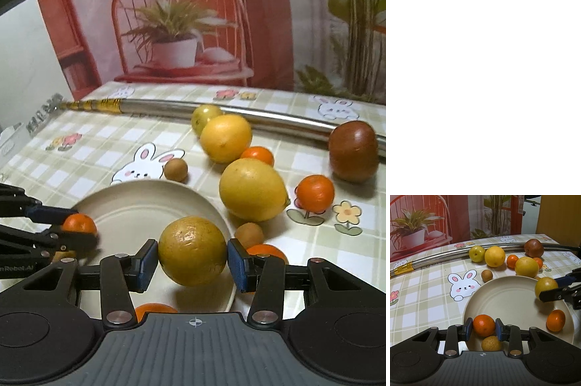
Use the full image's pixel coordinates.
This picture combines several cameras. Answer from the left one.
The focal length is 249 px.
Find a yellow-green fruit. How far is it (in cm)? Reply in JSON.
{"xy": [193, 250], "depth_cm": 12.9}
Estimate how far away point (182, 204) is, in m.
0.24
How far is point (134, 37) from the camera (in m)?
0.64
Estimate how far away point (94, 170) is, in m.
0.33
